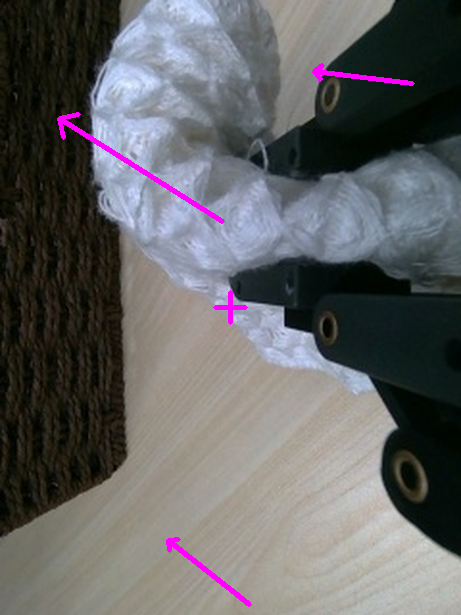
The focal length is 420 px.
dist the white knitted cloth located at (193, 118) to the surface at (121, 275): 14.9 cm
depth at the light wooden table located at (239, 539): 18.7 cm
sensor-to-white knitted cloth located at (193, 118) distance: 8.2 cm
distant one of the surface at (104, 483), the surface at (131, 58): The surface at (104, 483)
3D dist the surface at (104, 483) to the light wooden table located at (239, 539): 9.1 cm
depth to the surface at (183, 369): 20.1 cm
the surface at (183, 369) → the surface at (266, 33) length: 14.7 cm
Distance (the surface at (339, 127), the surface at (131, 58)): 4.6 cm
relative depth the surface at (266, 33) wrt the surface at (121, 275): -13.3 cm
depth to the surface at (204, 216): 8.2 cm
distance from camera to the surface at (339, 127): 6.7 cm
